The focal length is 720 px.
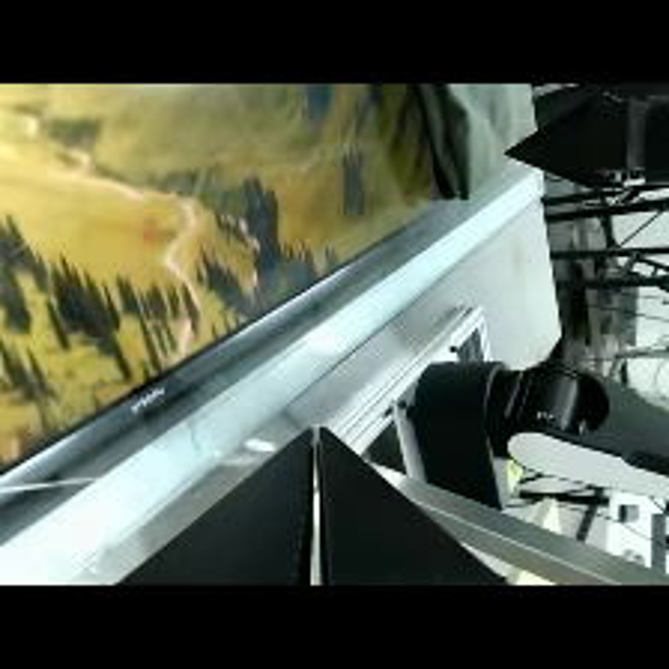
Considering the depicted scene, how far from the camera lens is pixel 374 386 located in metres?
0.659

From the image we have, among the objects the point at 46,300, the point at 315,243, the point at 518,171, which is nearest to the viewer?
the point at 46,300

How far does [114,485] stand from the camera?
406 mm

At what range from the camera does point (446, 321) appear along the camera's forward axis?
0.794 meters

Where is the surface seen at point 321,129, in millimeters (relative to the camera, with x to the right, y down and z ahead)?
(8, -178, 591)

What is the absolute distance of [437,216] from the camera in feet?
2.556

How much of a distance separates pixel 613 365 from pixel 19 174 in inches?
163.86

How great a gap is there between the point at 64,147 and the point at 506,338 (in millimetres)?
700

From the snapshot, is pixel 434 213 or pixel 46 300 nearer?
pixel 46 300

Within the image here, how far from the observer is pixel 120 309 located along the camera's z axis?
0.417 meters

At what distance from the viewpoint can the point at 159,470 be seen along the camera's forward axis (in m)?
0.435

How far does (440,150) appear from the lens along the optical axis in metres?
0.759

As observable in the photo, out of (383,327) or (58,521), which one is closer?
(58,521)

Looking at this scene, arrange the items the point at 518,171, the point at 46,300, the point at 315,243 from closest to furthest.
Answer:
the point at 46,300 < the point at 315,243 < the point at 518,171

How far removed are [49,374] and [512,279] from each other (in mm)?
732

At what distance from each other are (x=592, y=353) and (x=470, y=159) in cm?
362.1

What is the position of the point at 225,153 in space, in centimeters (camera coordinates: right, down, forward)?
(-5.9, -13.2, 49.2)

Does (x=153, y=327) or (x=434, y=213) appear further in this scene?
(x=434, y=213)

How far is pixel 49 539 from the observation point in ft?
1.217

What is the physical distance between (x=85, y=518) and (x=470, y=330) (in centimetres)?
52.8

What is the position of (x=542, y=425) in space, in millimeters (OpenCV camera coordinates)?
(189, 65, 589)

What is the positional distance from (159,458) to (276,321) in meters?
0.155

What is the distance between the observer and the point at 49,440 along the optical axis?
1.235ft
